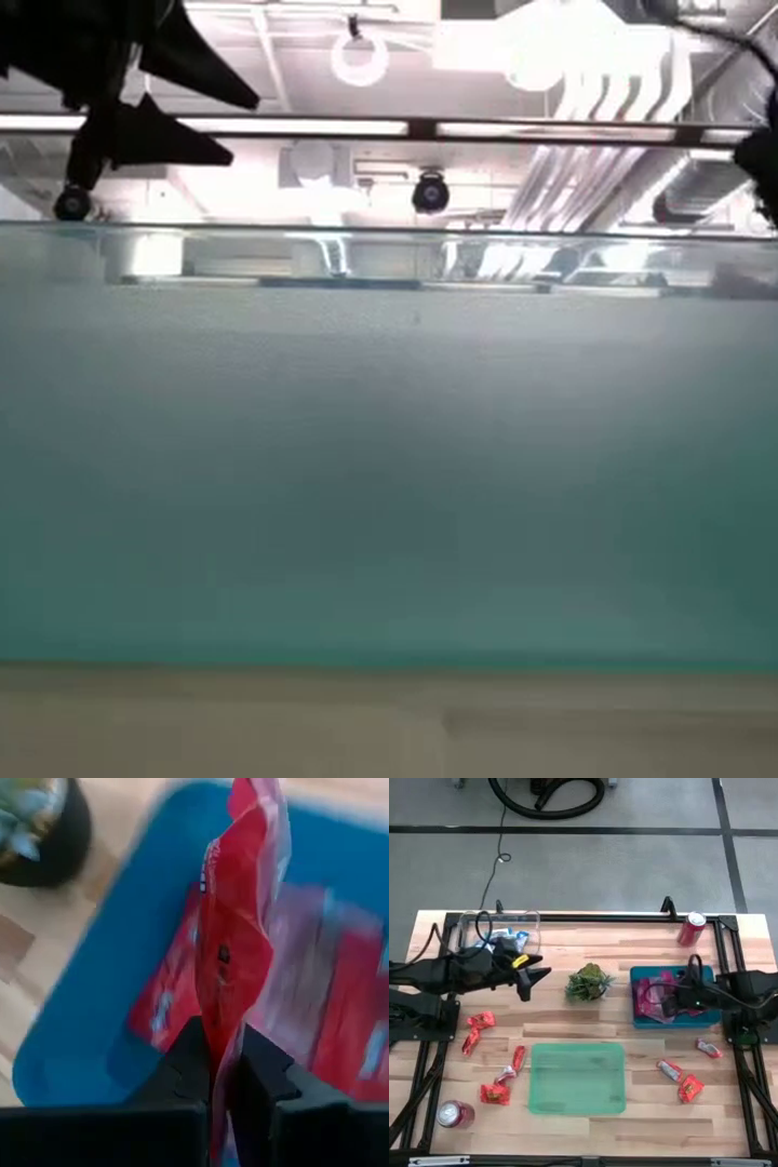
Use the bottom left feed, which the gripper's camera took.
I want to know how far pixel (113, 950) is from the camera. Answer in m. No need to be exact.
roughly 0.19 m
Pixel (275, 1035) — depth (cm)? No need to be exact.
roughly 19 cm
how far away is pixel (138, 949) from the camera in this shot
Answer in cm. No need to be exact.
roughly 21 cm
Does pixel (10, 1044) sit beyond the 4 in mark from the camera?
yep
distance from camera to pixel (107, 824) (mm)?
roughly 278 mm
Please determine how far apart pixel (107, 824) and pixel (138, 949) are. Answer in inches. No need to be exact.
roughly 5 in
